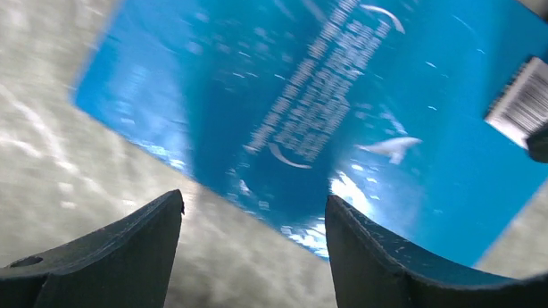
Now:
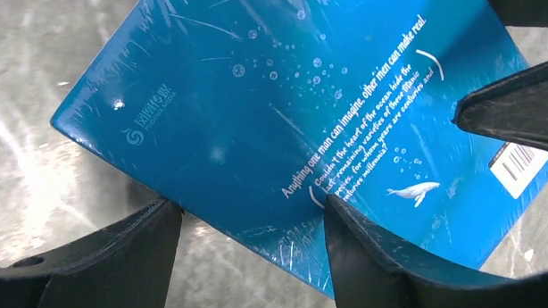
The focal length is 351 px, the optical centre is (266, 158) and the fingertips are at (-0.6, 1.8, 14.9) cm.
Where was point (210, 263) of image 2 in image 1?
[199, 226]
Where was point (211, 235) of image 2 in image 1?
[197, 200]
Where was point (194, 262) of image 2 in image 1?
[184, 225]
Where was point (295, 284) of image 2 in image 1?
[283, 249]
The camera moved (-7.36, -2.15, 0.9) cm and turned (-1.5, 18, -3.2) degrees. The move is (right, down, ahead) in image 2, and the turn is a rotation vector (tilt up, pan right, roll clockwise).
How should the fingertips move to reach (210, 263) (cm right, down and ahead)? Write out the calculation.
Match in image 1: (199, 226)
Lens distortion: small
Corrected for the turn = (199, 226) rotated by (1.5, -18, 3.2) degrees = (70, 217)
Shift in x = 70 - 210 = -140 px
Pixels from centre = 70 - 266 = -196 px
Depth = (focal length × move right - pixels from centre × move ahead) / shift = (351 × (-7.36) - (-196) × 0.9) / (-140) = (-2583.36 - (-176.4)) / (-140) = -2406.96 / (-140) = 17.2 cm
Right of the camera = (x - centre x) × depth / focal length = (210 - 266) × 17.2 / 351 = -2.7 cm
Down from the camera = (y - centre y) × depth / focal length = (263 - 158) × 17.2 / 351 = 5.1 cm
Offset = (right, down, depth) - fingertips = (-2.7, 5.1, 17.2) - (-0.6, 1.8, 14.9) = (-2.1, 3.3, 2.3) cm
Would closing now pinch that exact spot? no
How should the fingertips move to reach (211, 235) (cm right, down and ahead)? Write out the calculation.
Match in image 1: (197, 200)
Lens distortion: small
Corrected for the turn = (197, 200) rotated by (1.5, -18, 3.2) degrees = (69, 188)
Shift in x = 69 - 211 = -142 px
Pixels from centre = 69 - 266 = -197 px
Depth = (focal length × move right - pixels from centre × move ahead) / shift = (351 × (-7.36) - (-197) × 0.9) / (-142) = (-2583.36 - (-177.3)) / (-142) = -2406.06 / (-142) = 16.9 cm
Right of the camera = (x - centre x) × depth / focal length = (211 - 266) × 16.9 / 351 = -2.6 cm
Down from the camera = (y - centre y) × depth / focal length = (235 - 158) × 16.9 / 351 = 3.7 cm
Offset = (right, down, depth) - fingertips = (-2.6, 3.7, 16.9) - (-0.6, 1.8, 14.9) = (-2.0, 1.9, 2.0) cm
Would closing now pinch that exact spot? no
